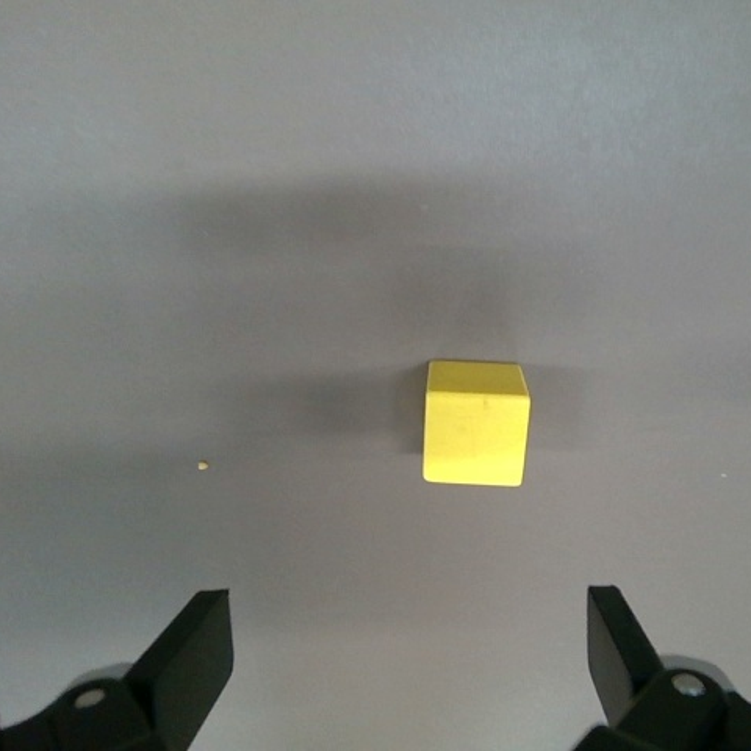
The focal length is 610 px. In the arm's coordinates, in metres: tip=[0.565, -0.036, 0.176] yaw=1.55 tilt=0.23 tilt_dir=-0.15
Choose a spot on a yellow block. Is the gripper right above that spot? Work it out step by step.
Yellow block: at (474, 399)
Going straight down, the gripper lands at: (431, 417)
Error right in the image ~ 0.020 m
Error up in the image ~ 0.009 m
Image right, in the arm's axes = (cos(yaw), sin(yaw)) = (cos(1.55), sin(1.55)) = (0.021, 1.000)
Image up, in the arm's axes = (-sin(yaw), cos(yaw)) = (-1.000, 0.021)
Move = error right * image right + error up * image up = 0.020 * (0.021, 1.000) + 0.009 * (-1.000, 0.021) = (-0.009, 0.020) m
New position = tip + move = (0.565, -0.036) + (-0.009, 0.020) = (0.556, -0.016) m
Length of the move = sqrt((-0.009)**2 + 0.020**2) = 0.022 m
Lined up (within 0.02 m)? 0.022 >= 0.02, so no
